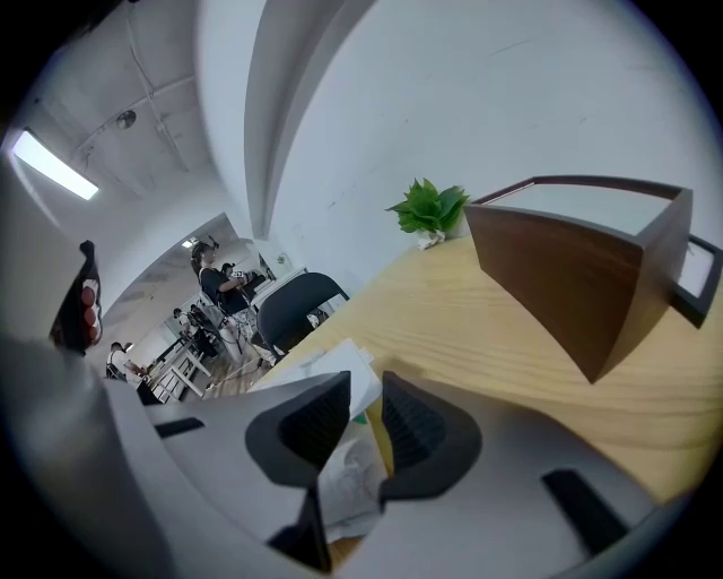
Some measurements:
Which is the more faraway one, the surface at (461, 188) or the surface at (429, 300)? The surface at (461, 188).
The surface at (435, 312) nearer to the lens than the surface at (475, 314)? Nope.
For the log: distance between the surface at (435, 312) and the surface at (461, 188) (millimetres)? 290 millimeters.
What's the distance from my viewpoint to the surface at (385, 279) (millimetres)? 394 millimeters.
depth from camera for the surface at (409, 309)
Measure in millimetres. 251 millimeters.
